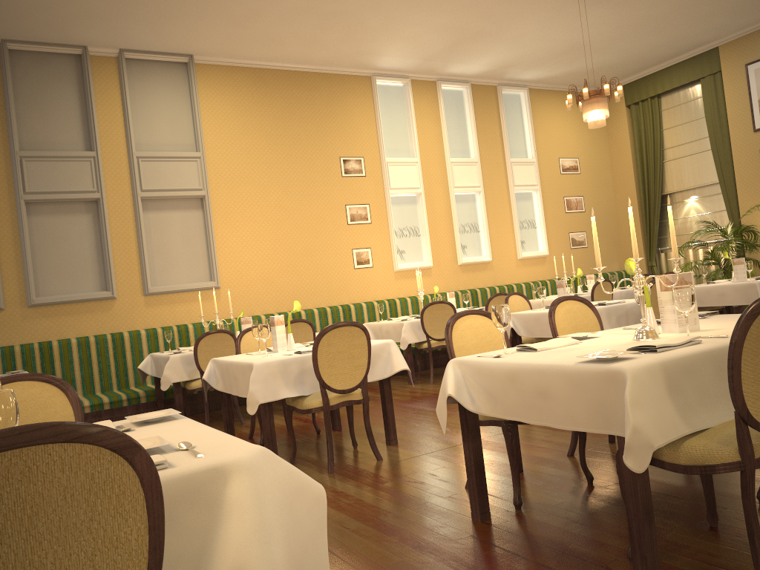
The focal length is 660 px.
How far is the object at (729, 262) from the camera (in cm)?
795.6
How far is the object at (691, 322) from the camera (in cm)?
360.5
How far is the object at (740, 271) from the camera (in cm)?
773.9
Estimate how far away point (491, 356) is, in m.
2.98
